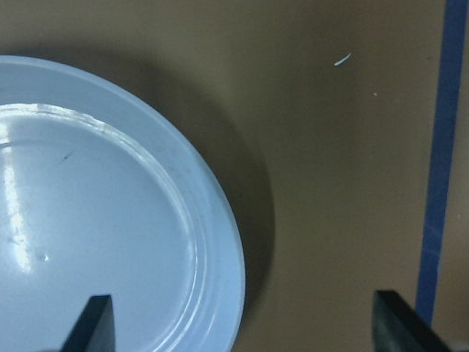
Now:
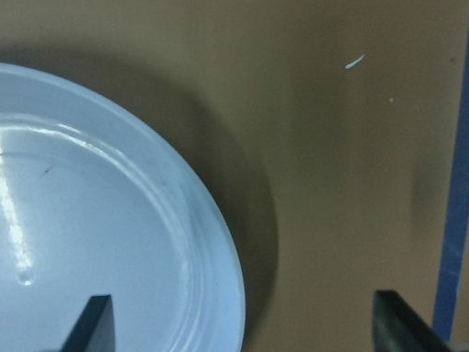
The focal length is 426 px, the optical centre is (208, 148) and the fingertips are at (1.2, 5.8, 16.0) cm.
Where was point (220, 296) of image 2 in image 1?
[222, 273]
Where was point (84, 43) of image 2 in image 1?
[103, 41]
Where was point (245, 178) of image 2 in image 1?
[246, 164]
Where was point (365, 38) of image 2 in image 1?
[351, 39]
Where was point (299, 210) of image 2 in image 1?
[294, 194]
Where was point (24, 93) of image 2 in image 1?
[49, 84]
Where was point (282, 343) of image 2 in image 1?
[279, 319]
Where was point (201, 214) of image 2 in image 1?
[206, 196]
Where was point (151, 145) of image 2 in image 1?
[162, 132]
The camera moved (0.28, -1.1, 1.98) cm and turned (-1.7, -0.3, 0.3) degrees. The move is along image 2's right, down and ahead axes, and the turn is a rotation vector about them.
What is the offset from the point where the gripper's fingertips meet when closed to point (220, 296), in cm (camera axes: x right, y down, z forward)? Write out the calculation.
Same point in image 1: (222, 273)
Lens distortion: small
Corrected for the turn = (222, 273) rotated by (1.7, 0.3, -0.3) degrees = (225, 259)
Shift in y = 259 − 296 = -37 px
Pixels from centre = 259 − 148 = 111 px
Depth = (focal length × move down − pixels from centre × move ahead) ÷ shift = (426 × (-1.1) − 111 × 1.98) ÷ (-37) = (-468.6 − 219.78) ÷ (-37) = -688.38 ÷ (-37) = 18.6 cm
Right of the camera = (x − centre x) × depth ÷ focal length = (220 − 208) × 18.6 ÷ 426 = 0.5 cm
Down from the camera = (y − centre y) × depth ÷ focal length = (296 − 148) × 18.6 ÷ 426 = 6.5 cm
Offset = (right, down, depth) − fingertips = (0.5, 6.5, 18.6) − (1.2, 5.8, 16.0) = (-0.7, 0.7, 2.6) cm
Between the fingers? no
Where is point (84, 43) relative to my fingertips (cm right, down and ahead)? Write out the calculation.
Same point in image 1: (103, 41)
Lens distortion: small
Corrected for the turn = (103, 41) rotated by (1.7, 0.3, -0.3) degrees = (104, 28)
Shift in x = 104 − 84 = 20 px
Pixels from centre = 104 − 208 = -104 px
Depth = (focal length × move right − pixels from centre × move ahead) ÷ shift = (426 × 0.28 − (-104) × 1.98) ÷ 20 = (119.28 − (-205.92)) ÷ 20 = 325.2 ÷ 20 = 16.3 cm
Right of the camera = (x − centre x) × depth ÷ focal length = (84 − 208) × 16.3 ÷ 426 = -4.7 cm
Down from the camera = (y − centre y) × depth ÷ focal length = (43 − 148) × 16.3 ÷ 426 = -4.0 cm
Offset = (right, down, depth) − fingertips = (-4.7, -4.0, 16.3) − (1.2, 5.8, 16.0) = (-5.9, -9.8, 0.3) cm
Between the fingers? no
